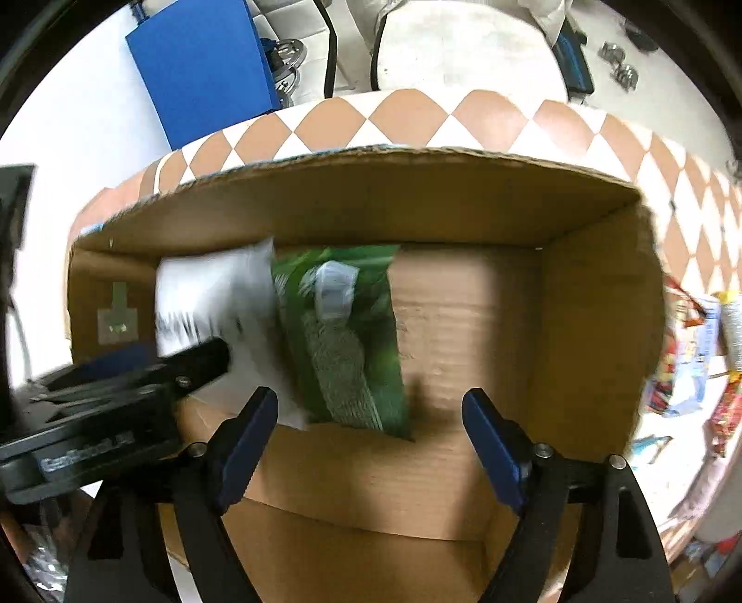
Is the strip of image to the left of the cardboard box at column 527, row 275 wider than the strip to its right?
A) yes B) no
A

Suppose a fan blew on the cardboard box at column 527, row 275 from the side that faces the centre of the picture. Which way would it get pushed, left or right?
A) left B) right
B

